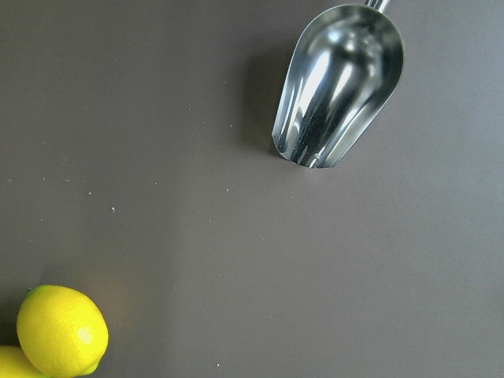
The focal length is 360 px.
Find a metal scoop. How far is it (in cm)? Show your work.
Location: (345, 67)
Opposite edges: (289, 64), (389, 97)
Apparent span = sqrt((389 - 289)^2 + (97 - 64)^2) = 105 px
Actual span ≈ 9.5 cm
Depth = focal length * actual span / apparent span = 360 * 9.5 / 105 = 32.6 cm
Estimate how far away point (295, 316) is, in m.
0.376
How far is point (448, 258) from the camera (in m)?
0.379
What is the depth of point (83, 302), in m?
0.337
